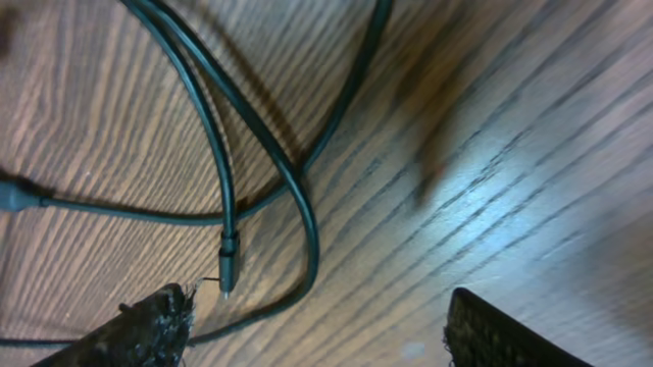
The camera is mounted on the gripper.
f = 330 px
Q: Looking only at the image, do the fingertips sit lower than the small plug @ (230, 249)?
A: Yes.
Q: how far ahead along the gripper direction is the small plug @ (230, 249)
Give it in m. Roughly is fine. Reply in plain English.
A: The gripper's remaining advance to be level with the small plug @ (230, 249) is 0.03 m.
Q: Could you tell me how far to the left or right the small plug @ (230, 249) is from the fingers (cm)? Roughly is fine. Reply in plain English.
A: Lining my fingers up with the small plug @ (230, 249) takes a sideways move of 4 cm to the left.
